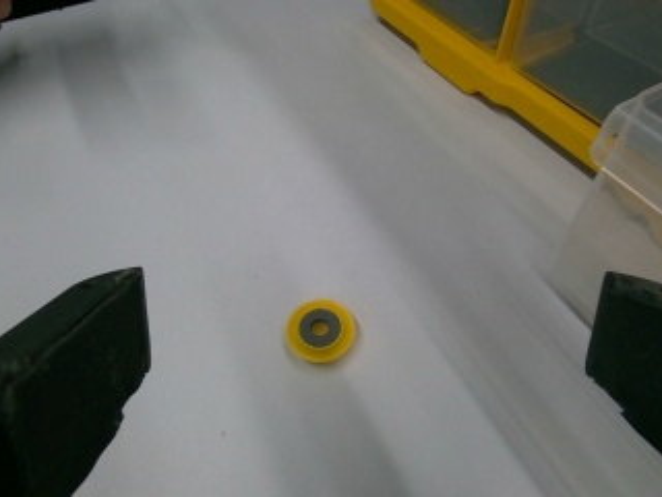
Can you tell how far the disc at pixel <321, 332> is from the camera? The disc at pixel <321, 332> sits about 19.7 cm away.
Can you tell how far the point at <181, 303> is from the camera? The point at <181, 303> sits about 21.0 cm away.
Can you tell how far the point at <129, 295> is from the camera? The point at <129, 295> sits about 8.0 cm away.
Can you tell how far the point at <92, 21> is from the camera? The point at <92, 21> sits about 37.5 cm away.
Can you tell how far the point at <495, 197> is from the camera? The point at <495, 197> sits about 23.9 cm away.
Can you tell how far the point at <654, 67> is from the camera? The point at <654, 67> sits about 19.9 cm away.
